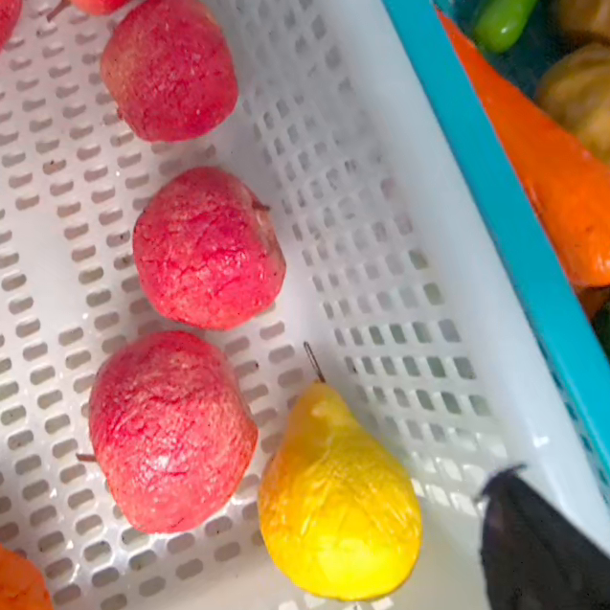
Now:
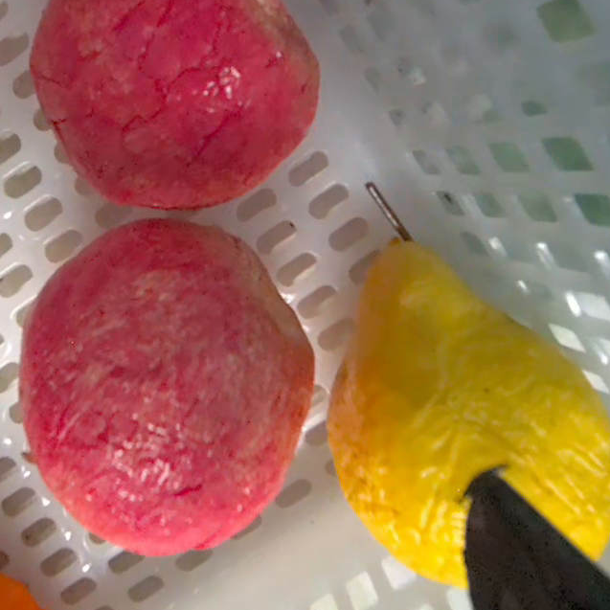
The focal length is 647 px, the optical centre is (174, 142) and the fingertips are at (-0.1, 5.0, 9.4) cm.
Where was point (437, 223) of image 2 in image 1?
[342, 377]
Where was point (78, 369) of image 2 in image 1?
[132, 393]
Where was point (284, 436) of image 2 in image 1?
[234, 464]
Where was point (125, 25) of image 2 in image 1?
[195, 221]
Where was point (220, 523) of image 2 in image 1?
[191, 504]
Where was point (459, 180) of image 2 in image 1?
[354, 349]
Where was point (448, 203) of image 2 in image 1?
[349, 365]
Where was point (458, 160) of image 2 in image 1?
[354, 336]
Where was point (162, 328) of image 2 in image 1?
[181, 381]
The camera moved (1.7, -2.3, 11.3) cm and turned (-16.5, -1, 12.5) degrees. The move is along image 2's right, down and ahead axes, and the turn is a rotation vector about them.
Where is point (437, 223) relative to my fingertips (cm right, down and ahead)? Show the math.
Match in image 1: (342, 377)
Lens distortion: small, but non-square pixels can throw off triangulation
Estimated depth ≈ 15.3 cm
Right of the camera = (x - centre x) × depth / focal length = (437 - 174) × 15.3 / 647 = 6.2 cm
Down from the camera = (y - centre y) × depth / focal length = (223 - 142) × 15.3 / 647 = 1.9 cm
Offset = (right, down, depth) - fingertips = (6.2, 1.9, 15.3) - (-0.1, 5.0, 9.4) = (6.3, -3.1, 5.9) cm
Between the fingers? no
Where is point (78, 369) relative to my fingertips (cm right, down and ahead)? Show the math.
Match in image 1: (132, 393)
Lens distortion: small, but non-square pixels can throw off triangulation
Estimated depth ≈ 11.5 cm
Right of the camera ≈ -1.7 cm
Down from the camera ≈ 3.8 cm
Offset = (right, down, depth) - fingertips = (-1.7, 3.8, 11.5) - (-0.1, 5.0, 9.4) = (-1.6, -1.2, 2.1) cm
Between the fingers? no
